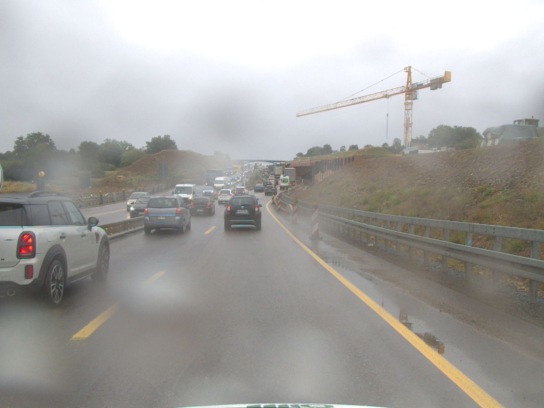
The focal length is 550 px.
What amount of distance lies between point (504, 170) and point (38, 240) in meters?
25.7

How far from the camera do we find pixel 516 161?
27.5 meters

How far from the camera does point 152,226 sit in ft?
75.5

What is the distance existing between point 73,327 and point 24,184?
1772 millimetres

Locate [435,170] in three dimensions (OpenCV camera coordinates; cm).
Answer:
(1125, -221, 3812)

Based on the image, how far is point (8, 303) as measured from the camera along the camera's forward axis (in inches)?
256

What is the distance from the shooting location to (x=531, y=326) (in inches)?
276

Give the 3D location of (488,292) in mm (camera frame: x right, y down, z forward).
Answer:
(3841, 1502, 9854)

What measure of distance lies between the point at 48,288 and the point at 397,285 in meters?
6.11

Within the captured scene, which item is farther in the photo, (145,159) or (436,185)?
(436,185)

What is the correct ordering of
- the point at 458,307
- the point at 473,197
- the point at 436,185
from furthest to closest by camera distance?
1. the point at 436,185
2. the point at 473,197
3. the point at 458,307

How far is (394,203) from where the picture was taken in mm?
31461

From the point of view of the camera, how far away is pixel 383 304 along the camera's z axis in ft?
27.2

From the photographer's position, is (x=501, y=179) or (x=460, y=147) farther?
(x=460, y=147)

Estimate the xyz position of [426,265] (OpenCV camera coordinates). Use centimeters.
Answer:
(394, 150, 1411)

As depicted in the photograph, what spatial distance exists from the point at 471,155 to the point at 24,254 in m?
32.6

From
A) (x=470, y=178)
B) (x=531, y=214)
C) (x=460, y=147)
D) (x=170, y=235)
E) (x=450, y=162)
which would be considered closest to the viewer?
(x=531, y=214)

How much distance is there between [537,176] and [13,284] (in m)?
22.8

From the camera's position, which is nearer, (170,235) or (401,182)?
(170,235)

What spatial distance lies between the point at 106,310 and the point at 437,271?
26.9 ft

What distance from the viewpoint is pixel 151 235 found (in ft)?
75.2

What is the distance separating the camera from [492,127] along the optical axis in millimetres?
41449

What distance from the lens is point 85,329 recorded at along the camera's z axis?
652 centimetres
